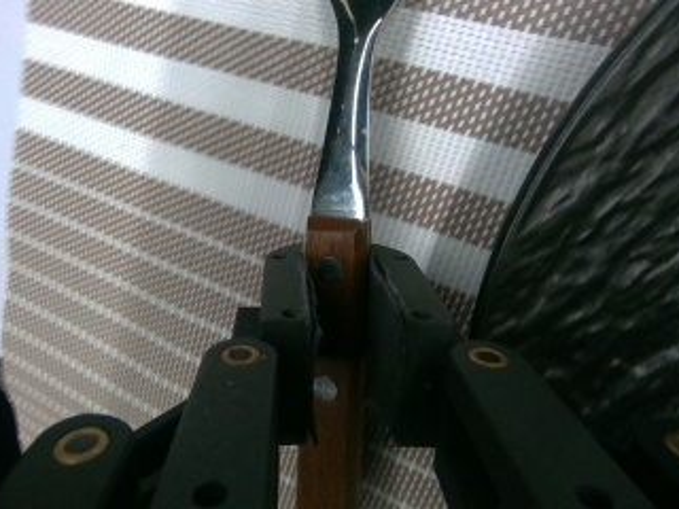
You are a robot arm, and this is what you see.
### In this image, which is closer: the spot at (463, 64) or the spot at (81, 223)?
spot at (463, 64)

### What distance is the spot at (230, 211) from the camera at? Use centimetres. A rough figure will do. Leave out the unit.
13

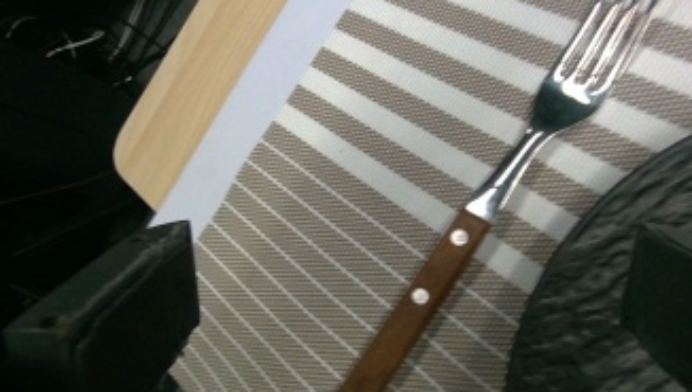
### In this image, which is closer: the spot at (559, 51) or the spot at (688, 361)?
spot at (688, 361)

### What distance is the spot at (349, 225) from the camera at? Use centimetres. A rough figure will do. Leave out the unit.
21

